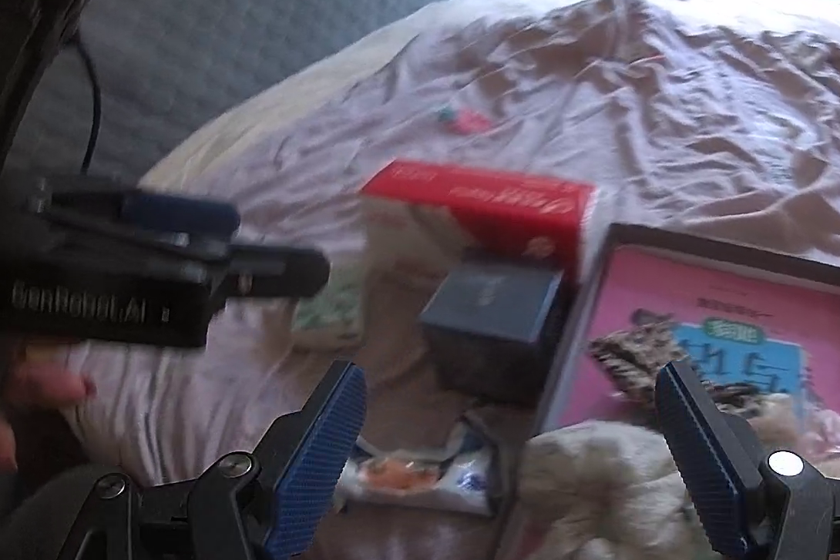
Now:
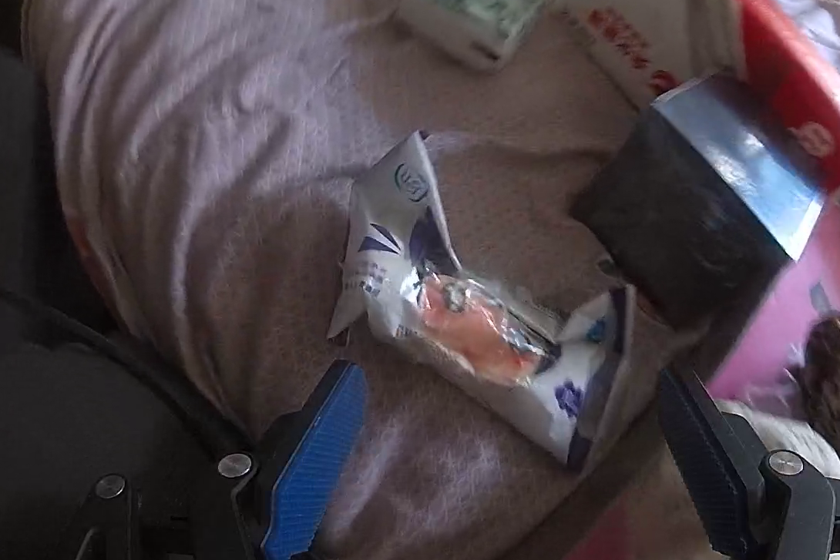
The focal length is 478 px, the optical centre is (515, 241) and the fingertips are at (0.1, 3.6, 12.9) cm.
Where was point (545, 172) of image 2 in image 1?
[417, 376]
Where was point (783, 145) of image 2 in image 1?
[526, 264]
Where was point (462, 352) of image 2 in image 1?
[396, 487]
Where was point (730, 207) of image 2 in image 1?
[486, 341]
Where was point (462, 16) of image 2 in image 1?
[323, 327]
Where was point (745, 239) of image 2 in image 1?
[504, 353]
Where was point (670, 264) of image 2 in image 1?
[497, 385]
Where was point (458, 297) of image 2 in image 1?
[380, 464]
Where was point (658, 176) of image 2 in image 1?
[450, 348]
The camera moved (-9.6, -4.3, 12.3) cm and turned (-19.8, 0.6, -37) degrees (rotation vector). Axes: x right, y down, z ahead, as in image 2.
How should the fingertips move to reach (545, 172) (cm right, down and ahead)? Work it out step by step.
Match in image 1: (417, 376)
Lens distortion: too large to triangulate
Estimated depth ~ 20.1 cm
Right of the camera = (x - centre x) * depth / focal length = (545 - 515) * 20.1 / 478 = 1.3 cm
Down from the camera = (y - centre y) * depth / focal length = (172 - 241) * 20.1 / 478 = -2.9 cm
From the fingertips = (right, down, depth) - fingertips = (1.3, -2.9, 20.1) - (0.1, 3.6, 12.9) = (1.2, -6.5, 7.2) cm
Between the fingers? no
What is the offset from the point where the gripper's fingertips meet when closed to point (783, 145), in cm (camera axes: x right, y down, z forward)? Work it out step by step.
Match in image 1: (526, 264)
Lens distortion: too large to triangulate
Estimated depth ~ 18.0 cm
Right of the camera ~ 11.6 cm
Down from the camera ~ -4.2 cm
From the fingertips = (right, down, depth) - fingertips = (11.6, -4.2, 18.0) - (0.1, 3.6, 12.9) = (11.5, -7.8, 5.1) cm
Between the fingers? no
